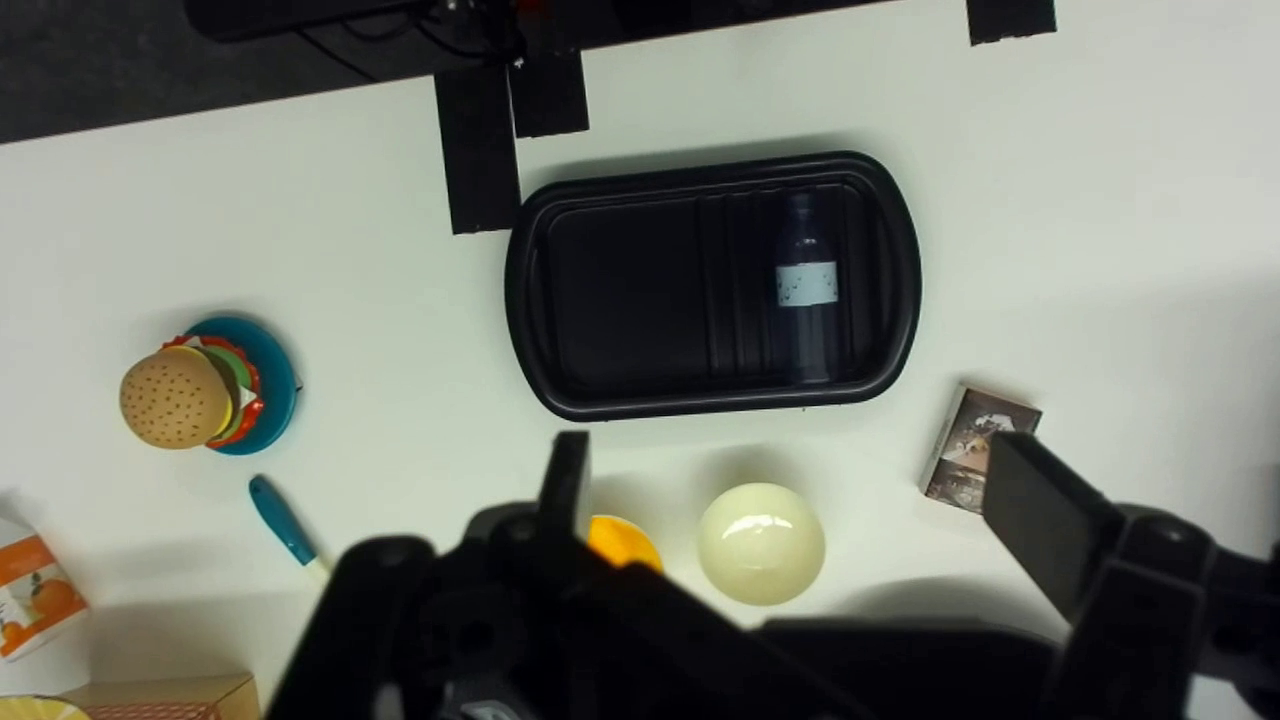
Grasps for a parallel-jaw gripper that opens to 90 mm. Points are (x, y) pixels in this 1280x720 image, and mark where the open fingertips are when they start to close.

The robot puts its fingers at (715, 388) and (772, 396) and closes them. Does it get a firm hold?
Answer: No

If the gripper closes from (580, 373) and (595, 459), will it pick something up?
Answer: No

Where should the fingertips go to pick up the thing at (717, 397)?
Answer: [[715, 365], [719, 421]]

